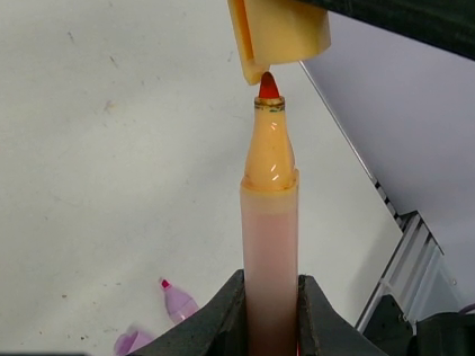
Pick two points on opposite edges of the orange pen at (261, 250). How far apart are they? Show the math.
Real size ≈ 1.3 cm
Edges: (243, 250), (296, 250)
Size in the image = 296 − 243 = 53 px
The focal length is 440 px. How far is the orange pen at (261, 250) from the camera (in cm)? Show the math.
Distance = focal length × real size / size in the image = 440 × 1.3 / 53 = 10.8 cm
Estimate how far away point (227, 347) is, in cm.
8.5
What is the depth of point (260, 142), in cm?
10.3
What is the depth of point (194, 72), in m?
0.450
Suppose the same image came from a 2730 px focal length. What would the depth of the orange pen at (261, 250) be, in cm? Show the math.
Distance = focal length × real size / size in the image = 2730 × 1.3 / 53 = 67.0 cm
